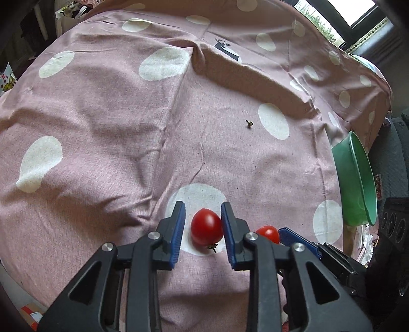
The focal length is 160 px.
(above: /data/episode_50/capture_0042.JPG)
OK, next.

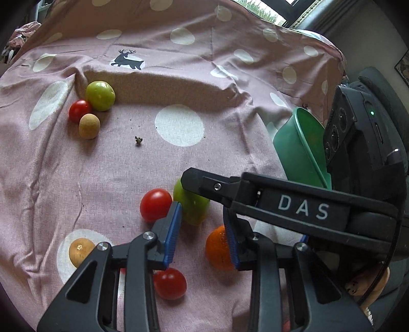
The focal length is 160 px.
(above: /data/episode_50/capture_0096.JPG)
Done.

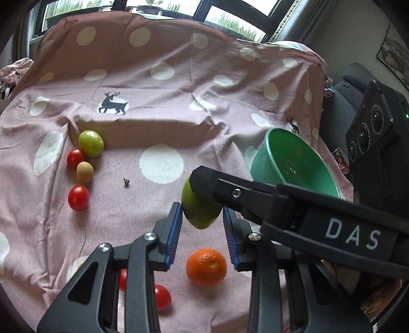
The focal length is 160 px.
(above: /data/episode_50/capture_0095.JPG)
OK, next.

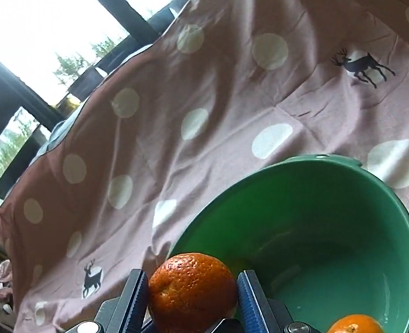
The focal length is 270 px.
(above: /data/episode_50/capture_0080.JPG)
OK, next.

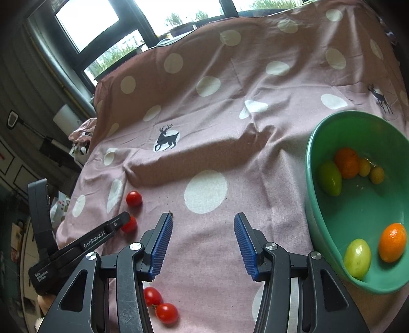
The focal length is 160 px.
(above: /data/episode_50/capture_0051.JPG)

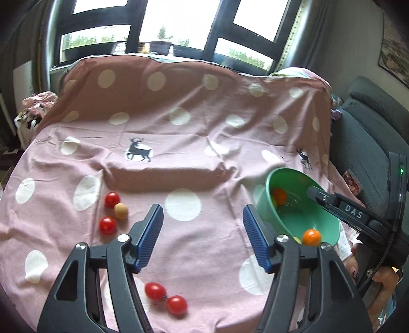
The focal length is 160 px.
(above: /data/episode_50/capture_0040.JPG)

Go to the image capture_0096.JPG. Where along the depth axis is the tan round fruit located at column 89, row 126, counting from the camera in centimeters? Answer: 12.2
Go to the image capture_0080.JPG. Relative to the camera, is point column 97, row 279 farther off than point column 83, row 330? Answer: yep
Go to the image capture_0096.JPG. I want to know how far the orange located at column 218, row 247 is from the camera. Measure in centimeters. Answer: 11.2
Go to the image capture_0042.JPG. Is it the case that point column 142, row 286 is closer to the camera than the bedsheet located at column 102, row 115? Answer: yep
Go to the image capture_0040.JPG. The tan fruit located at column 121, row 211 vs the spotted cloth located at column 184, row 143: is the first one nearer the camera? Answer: yep
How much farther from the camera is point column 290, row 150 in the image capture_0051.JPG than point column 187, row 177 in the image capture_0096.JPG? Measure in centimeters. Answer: 6.0
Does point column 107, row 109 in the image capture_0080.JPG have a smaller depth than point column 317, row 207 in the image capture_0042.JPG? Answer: nope
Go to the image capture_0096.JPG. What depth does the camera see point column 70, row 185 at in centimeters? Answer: 10.7
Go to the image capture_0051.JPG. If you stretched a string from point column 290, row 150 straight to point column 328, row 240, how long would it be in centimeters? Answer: 13.4
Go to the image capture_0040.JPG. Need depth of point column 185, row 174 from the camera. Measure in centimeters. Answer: 30.8
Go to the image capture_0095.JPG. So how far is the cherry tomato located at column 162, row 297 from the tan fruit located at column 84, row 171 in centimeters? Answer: 16.4
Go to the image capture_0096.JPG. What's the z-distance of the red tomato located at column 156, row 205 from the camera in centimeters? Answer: 11.8
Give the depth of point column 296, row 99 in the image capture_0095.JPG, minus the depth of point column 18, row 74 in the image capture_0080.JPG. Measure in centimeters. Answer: -52.1
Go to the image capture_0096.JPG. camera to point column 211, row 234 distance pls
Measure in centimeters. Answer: 12.6
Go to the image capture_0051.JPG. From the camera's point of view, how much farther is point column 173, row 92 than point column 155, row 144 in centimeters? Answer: 8.3
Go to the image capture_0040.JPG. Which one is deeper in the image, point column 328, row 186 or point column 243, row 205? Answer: point column 328, row 186
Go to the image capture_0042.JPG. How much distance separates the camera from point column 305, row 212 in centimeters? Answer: 18.1
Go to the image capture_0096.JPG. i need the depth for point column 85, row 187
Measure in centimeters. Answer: 11.3
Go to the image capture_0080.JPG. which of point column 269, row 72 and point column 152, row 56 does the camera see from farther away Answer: point column 152, row 56
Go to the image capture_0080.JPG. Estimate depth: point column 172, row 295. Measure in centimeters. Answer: 10.3
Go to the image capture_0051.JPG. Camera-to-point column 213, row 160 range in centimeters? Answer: 24.3
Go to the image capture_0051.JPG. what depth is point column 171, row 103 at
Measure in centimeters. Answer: 41.9
